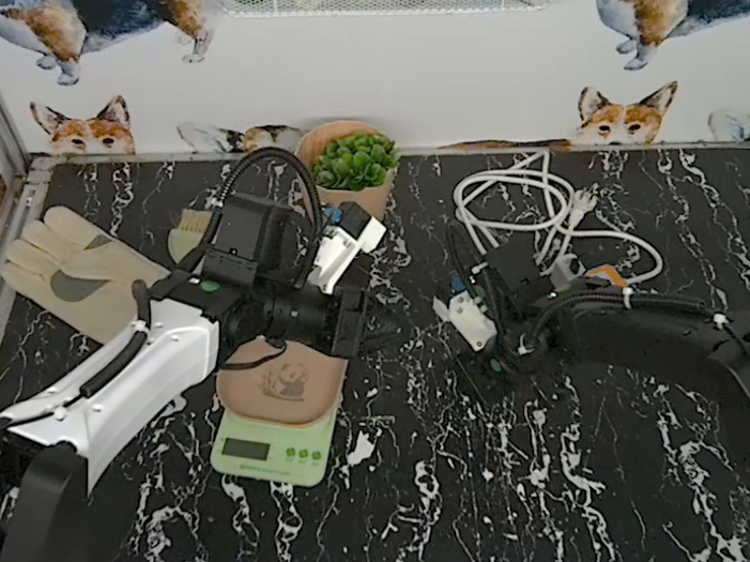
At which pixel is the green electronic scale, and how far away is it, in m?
(243, 447), 0.920 m
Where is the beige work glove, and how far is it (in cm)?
(69, 267), 109.0 cm
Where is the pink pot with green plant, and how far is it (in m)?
(348, 161), 1.044 m
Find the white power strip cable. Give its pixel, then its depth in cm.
(525, 212), 117.3 cm
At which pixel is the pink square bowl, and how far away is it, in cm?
(272, 380), 95.2 cm
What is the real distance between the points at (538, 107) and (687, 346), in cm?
70.3
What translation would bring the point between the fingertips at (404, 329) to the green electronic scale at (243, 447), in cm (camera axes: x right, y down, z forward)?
-18.1, 15.0, 9.9
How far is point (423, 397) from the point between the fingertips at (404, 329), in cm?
18.7
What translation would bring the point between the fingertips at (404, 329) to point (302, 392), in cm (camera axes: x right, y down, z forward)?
-11.5, 9.1, 12.4
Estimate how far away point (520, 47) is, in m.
1.14
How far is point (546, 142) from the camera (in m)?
1.29
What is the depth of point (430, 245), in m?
1.13
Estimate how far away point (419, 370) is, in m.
1.00
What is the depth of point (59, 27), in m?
1.10
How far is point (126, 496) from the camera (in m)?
0.91
